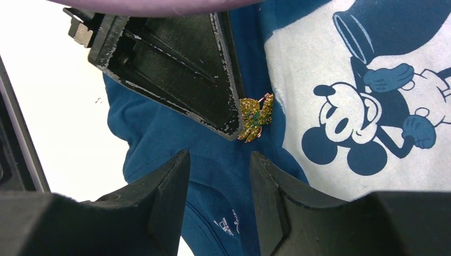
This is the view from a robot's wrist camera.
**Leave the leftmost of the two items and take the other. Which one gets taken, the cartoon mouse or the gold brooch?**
the cartoon mouse

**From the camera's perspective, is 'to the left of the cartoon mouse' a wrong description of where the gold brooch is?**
no

